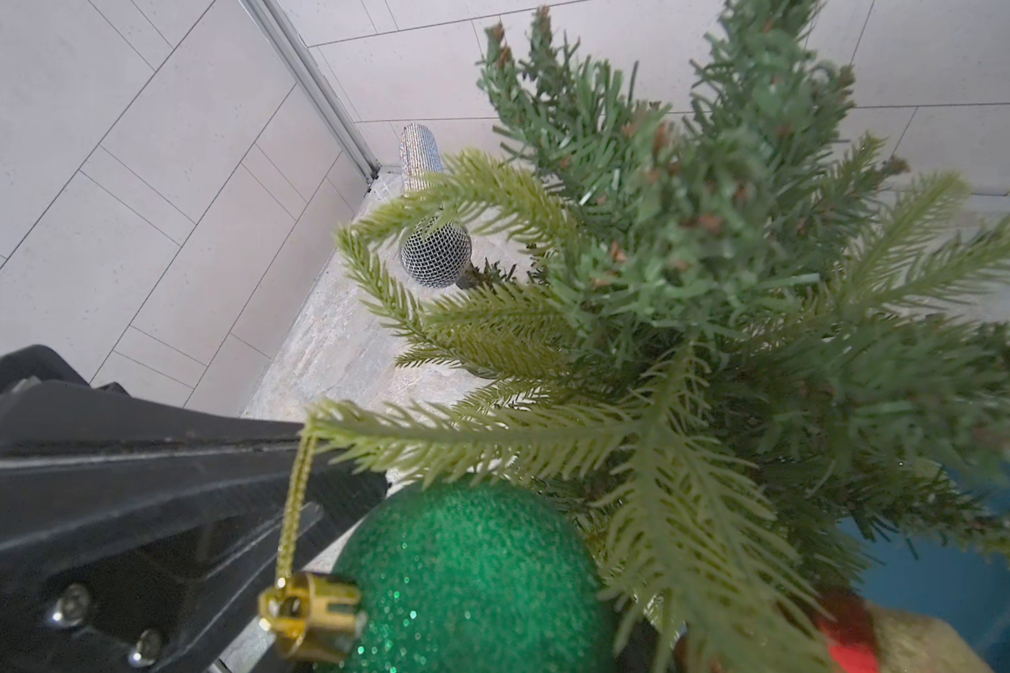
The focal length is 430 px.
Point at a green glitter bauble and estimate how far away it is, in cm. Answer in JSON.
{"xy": [487, 636], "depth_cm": 6.6}
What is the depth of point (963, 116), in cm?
37.4
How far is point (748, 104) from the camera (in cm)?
11.2
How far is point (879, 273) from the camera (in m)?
0.155
